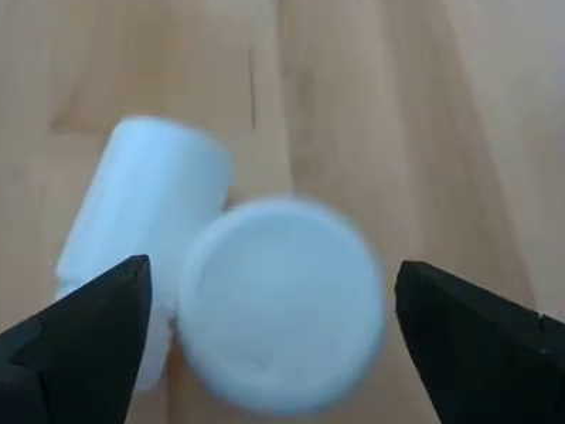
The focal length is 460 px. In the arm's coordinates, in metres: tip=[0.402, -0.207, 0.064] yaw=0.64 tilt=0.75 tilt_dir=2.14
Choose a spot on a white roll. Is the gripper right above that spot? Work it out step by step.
White roll: at (140, 226)
Going straight down, the gripper lands at: (274, 276)
Error right in the picture: about -0.033 m
Error up in the picture: about 0.014 m
Picture right, in the arm's axes = (cos(yaw), sin(yaw)) = (cos(0.64), sin(0.64)) = (0.802, 0.597)
Picture up, in the arm's axes = (-sin(yaw), cos(yaw)) = (-0.597, 0.802)
Move = error right * picture right + error up * picture up = -0.033 * (0.802, 0.597) + 0.014 * (-0.597, 0.802) = (-0.035, -0.008) m
New position = tip + move = (0.402, -0.207) + (-0.035, -0.008) = (0.367, -0.215) m
Length of the move = sqrt((-0.035)^2 + (-0.008)^2) = 0.036 m
Lined up (within 0.02 m)? 0.036 >= 0.02, so no
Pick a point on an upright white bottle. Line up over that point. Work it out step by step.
Upright white bottle: at (283, 304)
Going straight down, the gripper lands at: (274, 276)
Error right in the picture: about -0.002 m
Error up in the picture: about -0.011 m
Picture right, in the arm's axes = (cos(yaw), sin(yaw)) = (cos(0.64), sin(0.64)) = (0.802, 0.597)
Picture up, in the arm's axes = (-sin(yaw), cos(yaw)) = (-0.597, 0.802)
Move = error right * picture right + error up * picture up = -0.002 * (0.802, 0.597) + (-0.011) * (-0.597, 0.802) = (0.005, -0.010) m
New position = tip + move = (0.402, -0.207) + (0.005, -0.010) = (0.407, -0.217) m
Length of the move = sqrt(0.005^2 + (-0.010)^2) = 0.011 m
Lined up before moving (within 0.02 m)? 0.011 < 0.02, so yes
